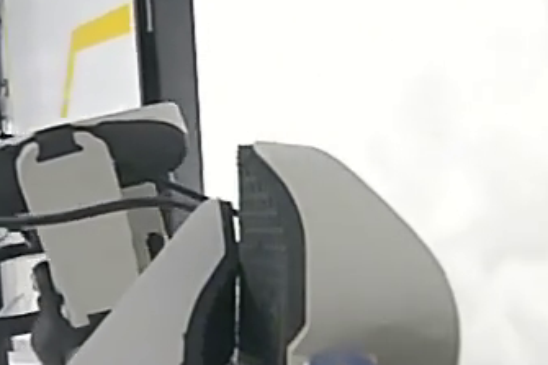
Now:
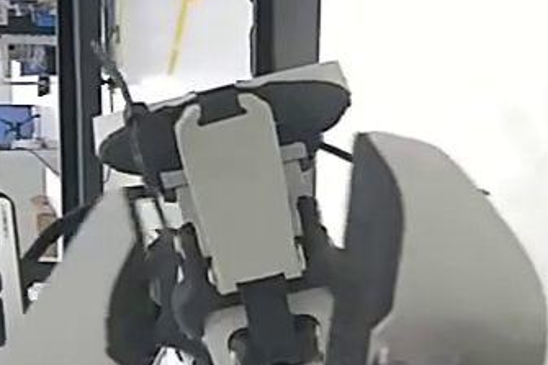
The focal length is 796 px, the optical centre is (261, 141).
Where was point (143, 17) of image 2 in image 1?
[31, 69]
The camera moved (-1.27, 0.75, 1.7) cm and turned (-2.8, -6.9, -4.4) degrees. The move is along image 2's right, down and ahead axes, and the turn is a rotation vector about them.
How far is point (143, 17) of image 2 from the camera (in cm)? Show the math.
Match in image 1: (31, 69)
Lens distortion: small
With the camera's turn undone = (31, 69) rotated by (2.8, 6.9, 4.4) degrees = (138, 19)
Parallax in x = 138 − 143 = -5 px, too small to triangulate
Depth by eye ≈ 381.1 cm
